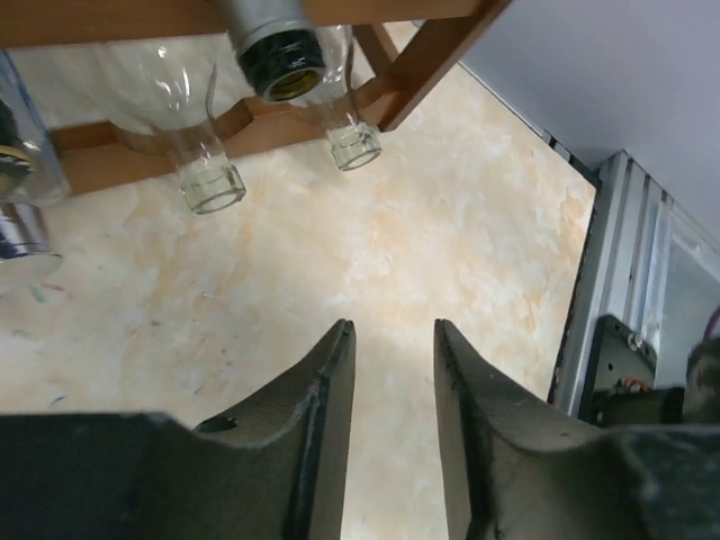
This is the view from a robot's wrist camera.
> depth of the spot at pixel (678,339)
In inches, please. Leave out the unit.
18.1
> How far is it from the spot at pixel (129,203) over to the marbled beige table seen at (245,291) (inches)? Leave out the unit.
3.1
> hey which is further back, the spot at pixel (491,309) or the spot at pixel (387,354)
spot at pixel (491,309)
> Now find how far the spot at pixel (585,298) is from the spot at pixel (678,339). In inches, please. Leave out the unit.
5.2
